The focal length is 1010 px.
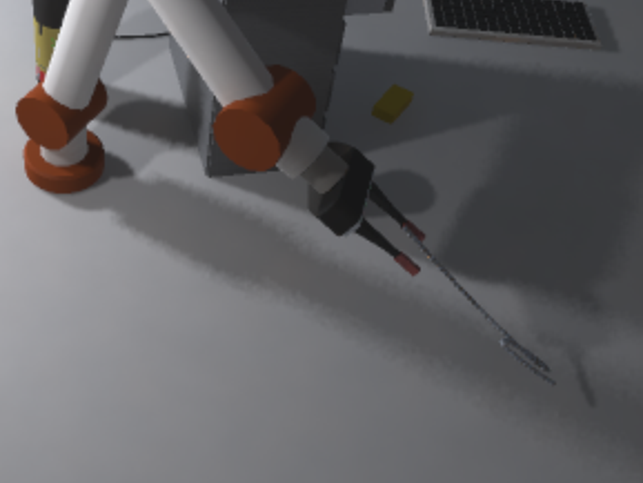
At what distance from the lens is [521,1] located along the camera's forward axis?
182.8cm

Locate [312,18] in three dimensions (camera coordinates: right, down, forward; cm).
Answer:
(-1.1, -28.5, 127.4)

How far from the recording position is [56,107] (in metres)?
1.269

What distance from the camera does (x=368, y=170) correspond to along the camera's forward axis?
3.955ft

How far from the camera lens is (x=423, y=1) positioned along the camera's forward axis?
1807mm

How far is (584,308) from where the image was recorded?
4.574 ft

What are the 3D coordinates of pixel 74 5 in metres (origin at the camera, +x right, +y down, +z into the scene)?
(-0.291, -0.277, 1.148)

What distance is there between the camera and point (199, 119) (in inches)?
56.92

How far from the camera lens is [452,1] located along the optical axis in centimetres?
179.8

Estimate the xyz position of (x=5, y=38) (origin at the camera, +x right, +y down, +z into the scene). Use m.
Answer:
(-0.513, -0.328, 1.579)

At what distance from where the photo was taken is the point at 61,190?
1.371 meters

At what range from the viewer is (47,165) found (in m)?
1.364
